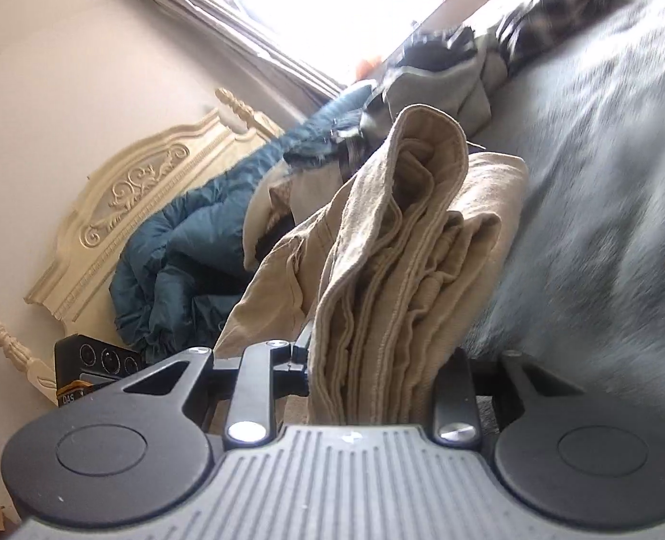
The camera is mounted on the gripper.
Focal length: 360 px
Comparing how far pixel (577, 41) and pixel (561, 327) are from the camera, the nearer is pixel (561, 327).
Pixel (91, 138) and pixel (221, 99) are 0.85m apart.
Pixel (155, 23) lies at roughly 1.80m from the camera.
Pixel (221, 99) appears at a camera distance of 1.89m.
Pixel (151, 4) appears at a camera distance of 1.82m.
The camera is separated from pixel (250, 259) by 0.74m.
